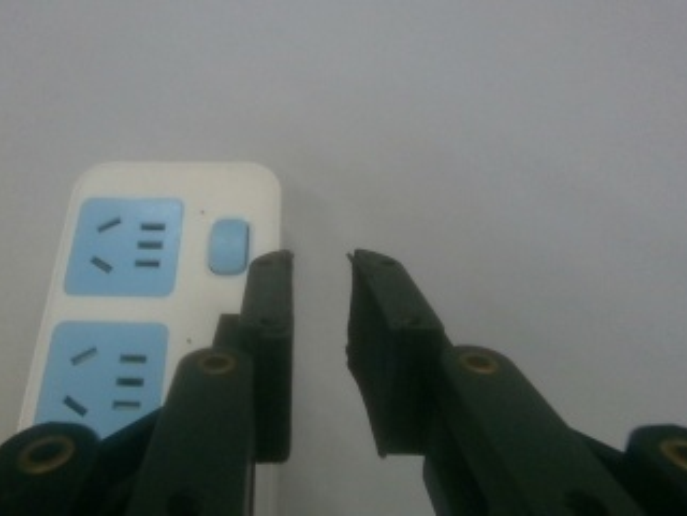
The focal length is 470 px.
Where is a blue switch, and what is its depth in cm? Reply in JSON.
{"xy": [226, 246], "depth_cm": 13.8}
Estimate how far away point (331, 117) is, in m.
0.203
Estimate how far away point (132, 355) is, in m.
0.130
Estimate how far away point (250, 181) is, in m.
0.150
